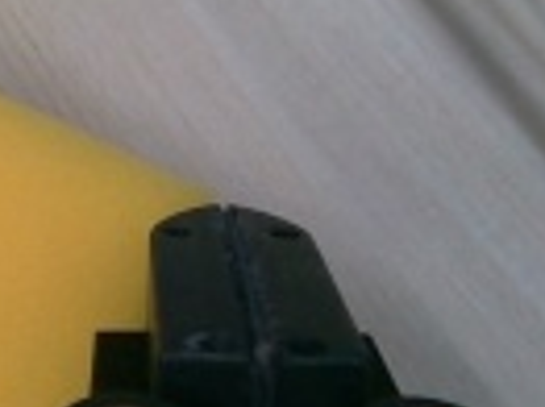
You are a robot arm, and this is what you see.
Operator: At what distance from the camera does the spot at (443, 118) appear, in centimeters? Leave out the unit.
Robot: 14.1
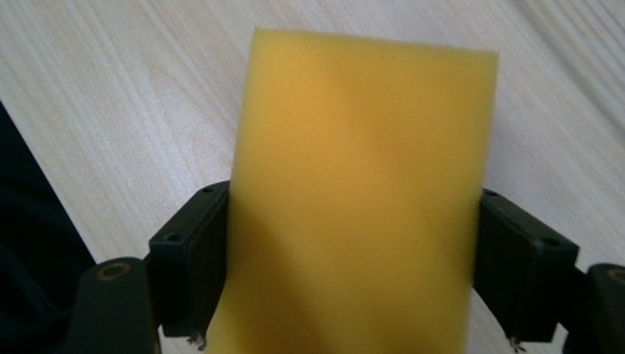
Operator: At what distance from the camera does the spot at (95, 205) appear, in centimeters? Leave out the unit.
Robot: 14.6
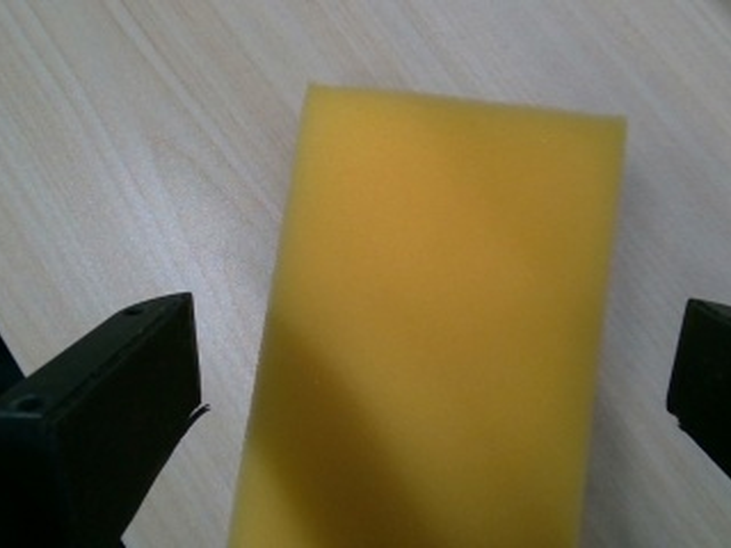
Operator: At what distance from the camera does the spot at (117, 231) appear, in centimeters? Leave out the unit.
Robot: 14.6
